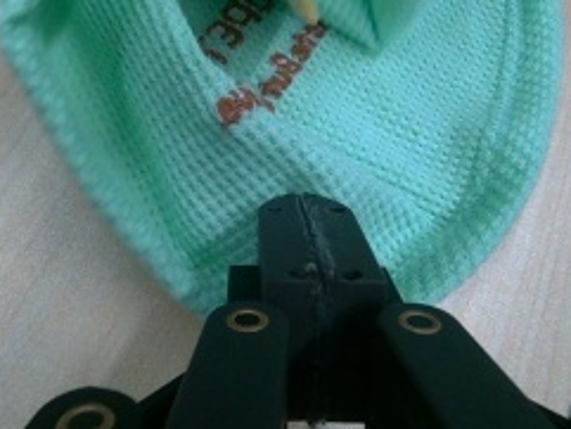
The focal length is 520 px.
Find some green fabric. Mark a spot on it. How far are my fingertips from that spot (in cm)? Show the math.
Where the fingertips would meet: pixel (299, 240), depth ≈ 11.4 cm
Green fabric: pixel (380, 110), depth ≈ 11.0 cm
Ahead = object depth - fingertip depth = 11.0 - 11.4 = -0.4 cm
Right of the fingertips ≈ 1.7 cm
Down from the fingertips ≈ -2.8 cm
Straight-line distance = sqrt(ahead^2 + right^2 + down^2) = sqrt((-0.4)^2 + 1.7^2 + (-2.8)^2) = 3.3 cm
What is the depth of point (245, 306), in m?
0.071
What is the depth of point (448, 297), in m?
0.103
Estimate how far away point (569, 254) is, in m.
0.124
